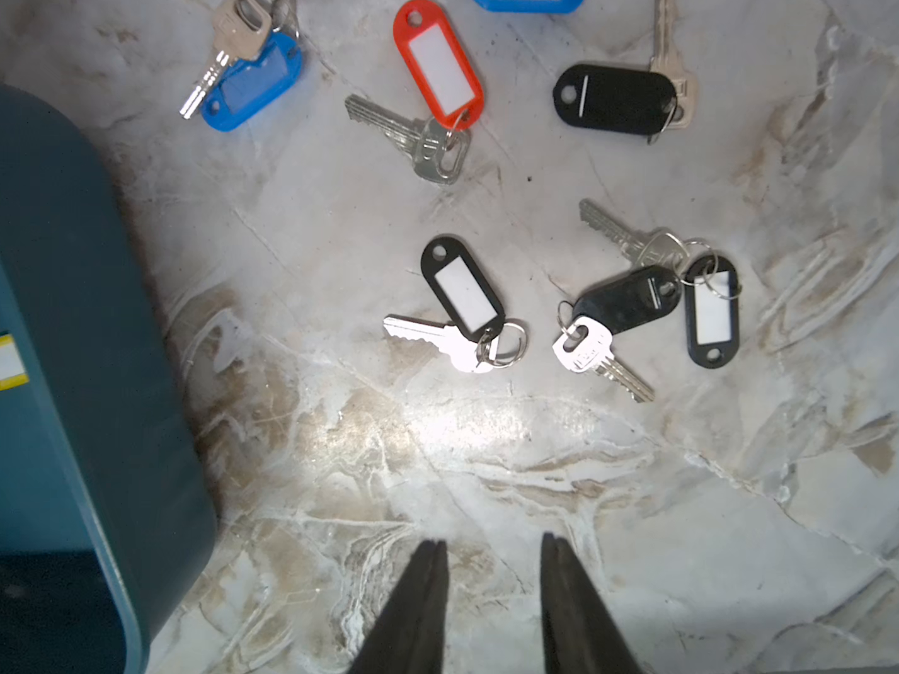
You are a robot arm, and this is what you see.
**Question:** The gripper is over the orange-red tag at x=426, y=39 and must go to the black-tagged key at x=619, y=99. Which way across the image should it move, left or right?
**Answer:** right

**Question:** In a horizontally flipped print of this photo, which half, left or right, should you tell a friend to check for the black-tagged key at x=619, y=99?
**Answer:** left

